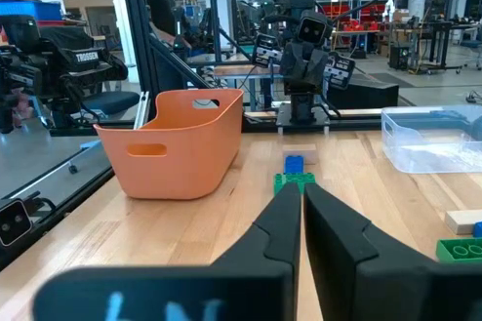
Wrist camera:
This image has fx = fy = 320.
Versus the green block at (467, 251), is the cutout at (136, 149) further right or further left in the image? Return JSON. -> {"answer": "left"}
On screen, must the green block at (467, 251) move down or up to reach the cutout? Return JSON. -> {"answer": "up"}
